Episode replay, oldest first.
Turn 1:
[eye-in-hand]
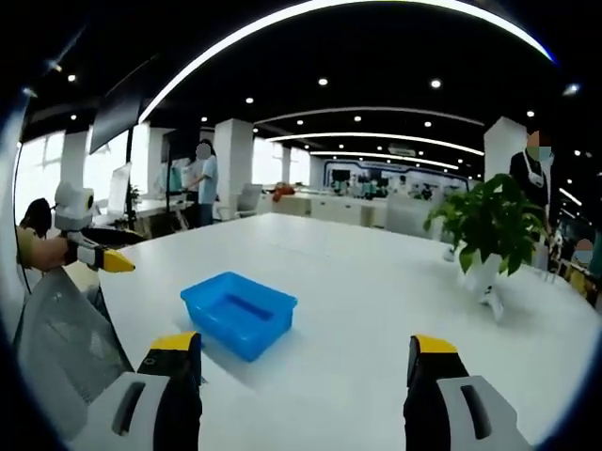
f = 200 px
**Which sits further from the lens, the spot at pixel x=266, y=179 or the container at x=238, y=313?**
The spot at pixel x=266, y=179.

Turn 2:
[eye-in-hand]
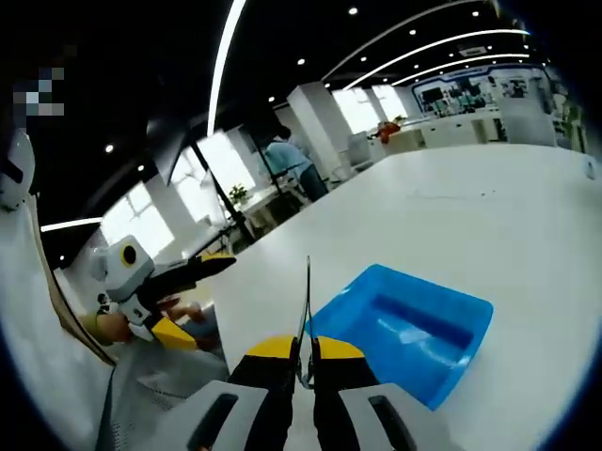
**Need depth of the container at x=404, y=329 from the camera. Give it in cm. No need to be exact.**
19 cm.

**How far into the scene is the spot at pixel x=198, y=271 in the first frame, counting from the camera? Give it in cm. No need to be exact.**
47 cm.

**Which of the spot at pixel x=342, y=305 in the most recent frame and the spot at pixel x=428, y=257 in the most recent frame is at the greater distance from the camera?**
The spot at pixel x=428, y=257 in the most recent frame.

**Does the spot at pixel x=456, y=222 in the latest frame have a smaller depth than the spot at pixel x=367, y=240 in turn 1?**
Yep.

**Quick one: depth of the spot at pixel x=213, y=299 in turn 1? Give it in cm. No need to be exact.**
34 cm.

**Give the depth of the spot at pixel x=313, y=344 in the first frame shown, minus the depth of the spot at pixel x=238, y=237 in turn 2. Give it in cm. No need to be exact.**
-182 cm.

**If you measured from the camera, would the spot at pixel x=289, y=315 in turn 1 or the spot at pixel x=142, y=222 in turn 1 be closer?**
The spot at pixel x=289, y=315 in turn 1.

